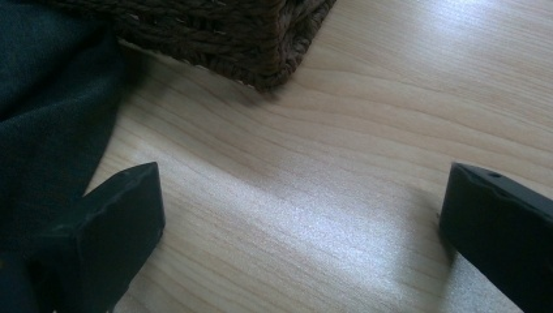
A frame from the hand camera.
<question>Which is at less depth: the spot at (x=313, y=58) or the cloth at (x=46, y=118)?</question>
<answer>the cloth at (x=46, y=118)</answer>
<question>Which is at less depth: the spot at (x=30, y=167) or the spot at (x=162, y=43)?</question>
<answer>the spot at (x=30, y=167)</answer>
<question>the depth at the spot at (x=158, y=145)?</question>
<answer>11.1 centimeters</answer>
